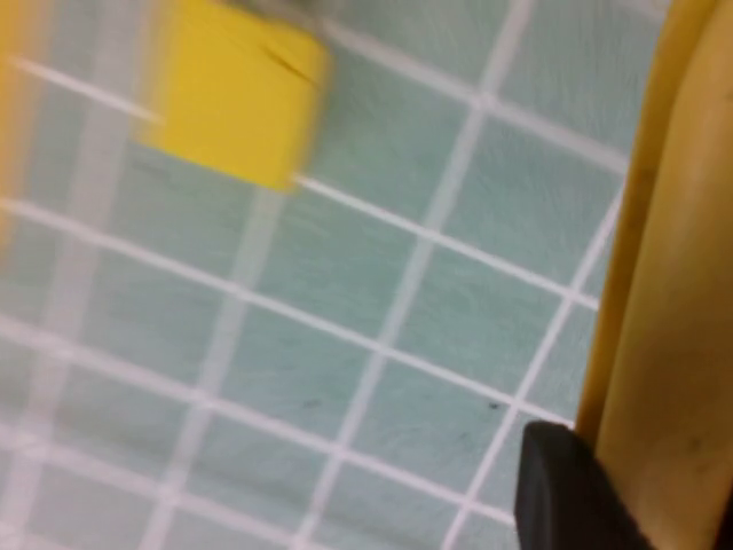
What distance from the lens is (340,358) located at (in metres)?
0.23

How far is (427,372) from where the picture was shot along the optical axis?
23.0cm

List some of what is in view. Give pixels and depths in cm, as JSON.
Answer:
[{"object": "handle", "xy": [675, 287], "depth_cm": 9.3}, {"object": "cube", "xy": [235, 92], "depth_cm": 17.6}]

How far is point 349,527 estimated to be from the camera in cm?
24.9

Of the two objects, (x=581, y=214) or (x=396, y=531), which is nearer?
(x=581, y=214)

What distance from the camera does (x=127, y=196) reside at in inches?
8.31

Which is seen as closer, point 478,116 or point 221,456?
point 478,116

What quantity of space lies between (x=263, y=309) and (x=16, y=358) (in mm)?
84

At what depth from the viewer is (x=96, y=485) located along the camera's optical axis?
0.25 metres

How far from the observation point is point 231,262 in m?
0.22

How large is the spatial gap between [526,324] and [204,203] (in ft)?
0.35

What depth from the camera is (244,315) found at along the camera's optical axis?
22.4 centimetres

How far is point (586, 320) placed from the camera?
0.732 ft

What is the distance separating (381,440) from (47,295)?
119 mm

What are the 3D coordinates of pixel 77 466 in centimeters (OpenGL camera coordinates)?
(-10.0, -6.1, -24.3)

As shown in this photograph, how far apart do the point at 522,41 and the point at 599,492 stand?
0.14m

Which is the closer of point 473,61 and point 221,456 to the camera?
point 473,61

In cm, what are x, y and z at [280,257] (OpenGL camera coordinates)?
(-2.6, 1.0, -21.7)
